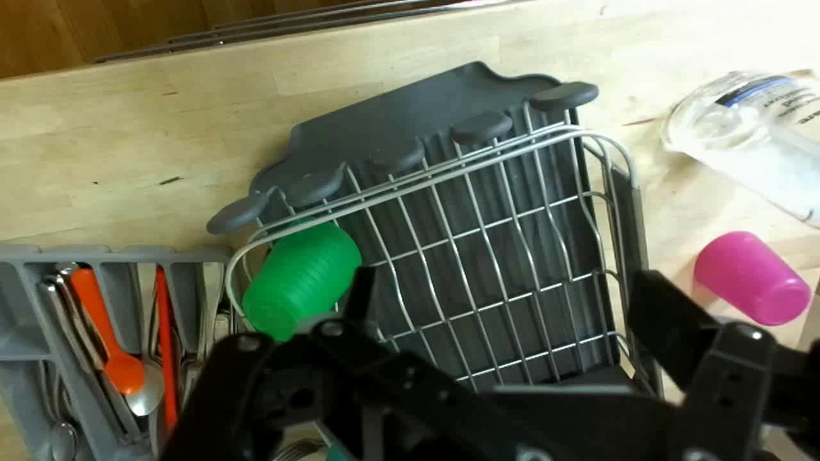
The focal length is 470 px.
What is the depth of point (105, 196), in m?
0.443
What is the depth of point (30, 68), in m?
1.223
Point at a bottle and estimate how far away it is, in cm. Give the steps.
Pixel: (741, 125)
Edge pixels: (738, 182), (794, 77)
Size in the image = √((794 − 738)² + (182 − 77)²) = 119 px
Physical size ≈ 9.2 cm
Distance from the camera = focal length × physical size ÷ size in the image = 470 × 9.2 ÷ 119 = 36.3 cm
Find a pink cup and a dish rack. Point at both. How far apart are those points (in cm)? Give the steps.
Pink cup: pixel (741, 269), depth ≈ 47.7 cm
Dish rack: pixel (500, 234), depth ≈ 43.9 cm
Difference across the image ≈ 25.5 cm
Depth difference = 47.7 − 43.9 = 3.8 cm
Straight-line distance = √(difference across the image² + depth difference²) = √(25.5² + 3.8²) = 25.8 cm
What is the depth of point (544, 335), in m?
0.498
